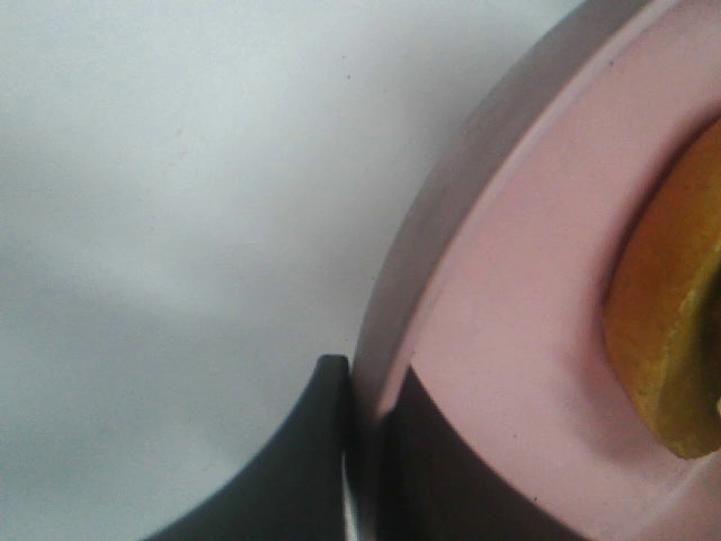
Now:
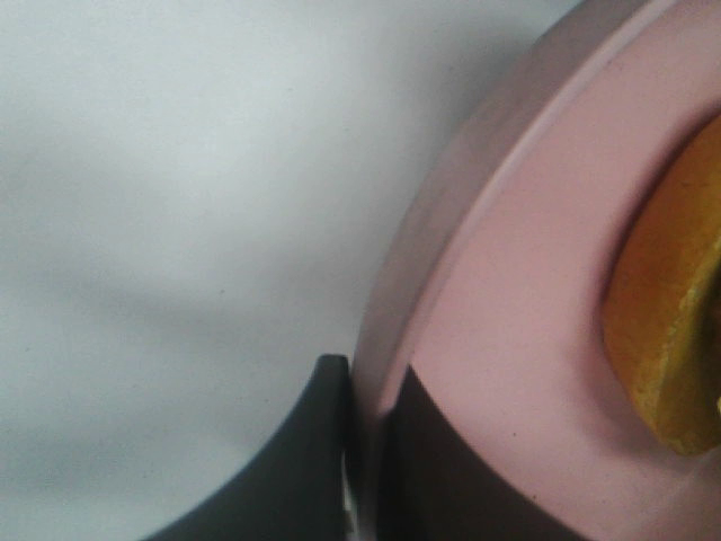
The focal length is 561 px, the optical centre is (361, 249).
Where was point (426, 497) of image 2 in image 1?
on the gripper
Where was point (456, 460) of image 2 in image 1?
on the gripper
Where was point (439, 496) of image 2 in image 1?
on the gripper
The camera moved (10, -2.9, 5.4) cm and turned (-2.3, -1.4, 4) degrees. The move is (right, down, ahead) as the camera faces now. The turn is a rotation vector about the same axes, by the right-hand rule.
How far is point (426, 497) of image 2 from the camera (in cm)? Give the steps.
Match in image 1: it moves with the camera, so can't triangulate
Estimated depth ≈ 6.9 cm
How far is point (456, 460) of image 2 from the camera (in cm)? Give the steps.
Match in image 1: it moves with the camera, so can't triangulate
Estimated depth ≈ 8.0 cm
